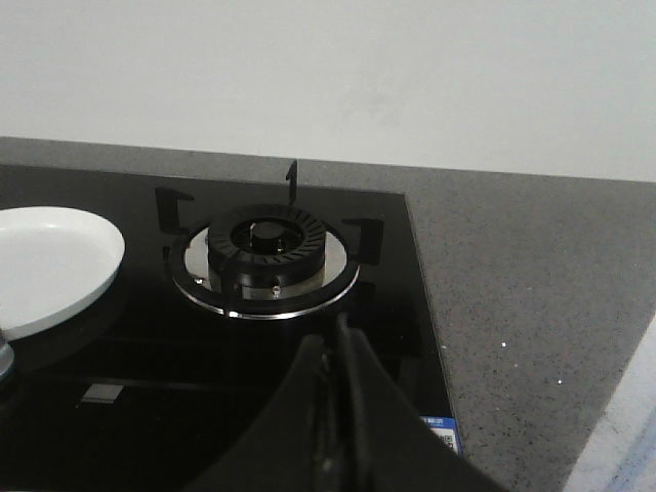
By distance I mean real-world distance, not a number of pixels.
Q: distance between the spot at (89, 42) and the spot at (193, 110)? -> 14.7cm
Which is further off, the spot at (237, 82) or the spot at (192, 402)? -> the spot at (237, 82)
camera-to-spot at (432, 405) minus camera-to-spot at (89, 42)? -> -29.5cm
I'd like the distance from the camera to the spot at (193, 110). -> 69.4cm
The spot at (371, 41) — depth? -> 64.2cm
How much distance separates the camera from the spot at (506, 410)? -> 36.1cm
